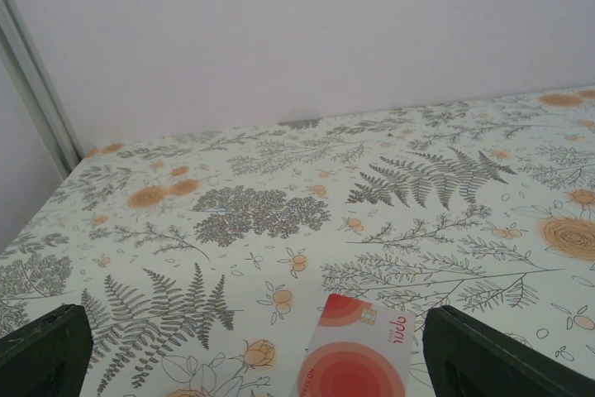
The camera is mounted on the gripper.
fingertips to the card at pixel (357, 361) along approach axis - 0.071 meters
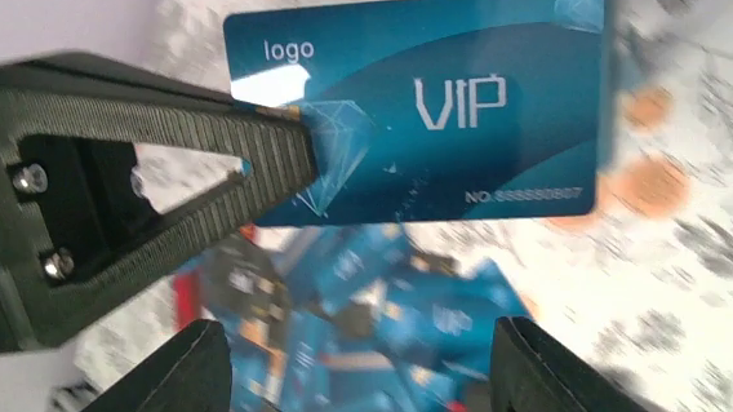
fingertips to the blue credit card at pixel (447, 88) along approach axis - 0.049 meters
